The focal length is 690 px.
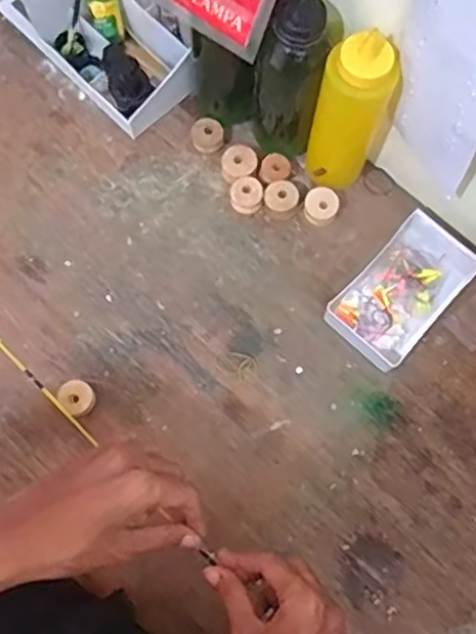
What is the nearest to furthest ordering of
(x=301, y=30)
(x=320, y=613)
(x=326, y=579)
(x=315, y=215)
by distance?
(x=320, y=613) < (x=301, y=30) < (x=326, y=579) < (x=315, y=215)

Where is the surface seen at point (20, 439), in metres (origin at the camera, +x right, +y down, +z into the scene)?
(-0.196, 0.111, 0.633)

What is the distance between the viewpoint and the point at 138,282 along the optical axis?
0.666 m

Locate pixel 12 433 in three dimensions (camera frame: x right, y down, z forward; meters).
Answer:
(-0.204, 0.105, 0.634)

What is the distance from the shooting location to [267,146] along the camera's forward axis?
2.232ft

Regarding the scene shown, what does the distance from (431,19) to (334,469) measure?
38.2 centimetres

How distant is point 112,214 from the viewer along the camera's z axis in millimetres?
683

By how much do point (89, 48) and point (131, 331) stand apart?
308mm

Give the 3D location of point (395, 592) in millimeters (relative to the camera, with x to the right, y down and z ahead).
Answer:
(136, 236, 597)

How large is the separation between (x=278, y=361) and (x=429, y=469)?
0.551ft

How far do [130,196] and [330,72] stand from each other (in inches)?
9.54

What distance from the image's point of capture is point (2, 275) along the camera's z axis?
2.181ft

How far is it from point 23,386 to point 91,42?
36.2cm

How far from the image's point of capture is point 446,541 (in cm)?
60.8

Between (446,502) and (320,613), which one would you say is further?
(446,502)

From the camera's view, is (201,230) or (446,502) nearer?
(446,502)

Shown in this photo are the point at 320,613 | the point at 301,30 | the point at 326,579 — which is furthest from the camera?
the point at 326,579

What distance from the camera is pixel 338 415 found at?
2.091 feet

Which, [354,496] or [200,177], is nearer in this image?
[354,496]

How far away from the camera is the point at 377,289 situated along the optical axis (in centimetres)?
64.8

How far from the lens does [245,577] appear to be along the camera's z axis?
0.517m

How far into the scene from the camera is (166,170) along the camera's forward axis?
69.4 centimetres

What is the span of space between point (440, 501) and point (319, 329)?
18.9 cm
